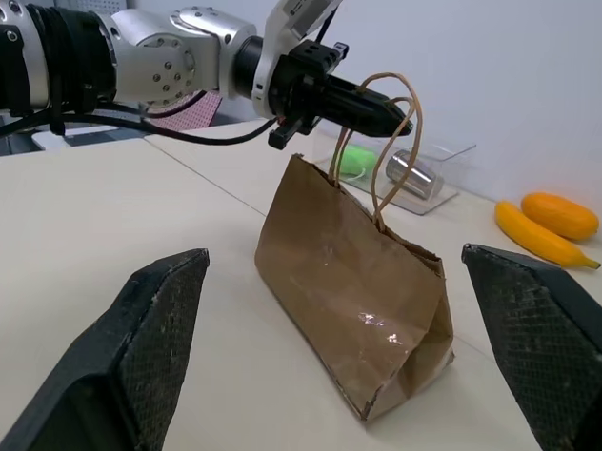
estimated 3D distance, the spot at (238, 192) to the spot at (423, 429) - 15.5 inches
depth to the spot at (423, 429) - 10.6 inches
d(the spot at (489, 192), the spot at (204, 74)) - 23.1 inches
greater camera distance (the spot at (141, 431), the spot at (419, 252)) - The spot at (419, 252)
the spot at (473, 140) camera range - 26.6 inches
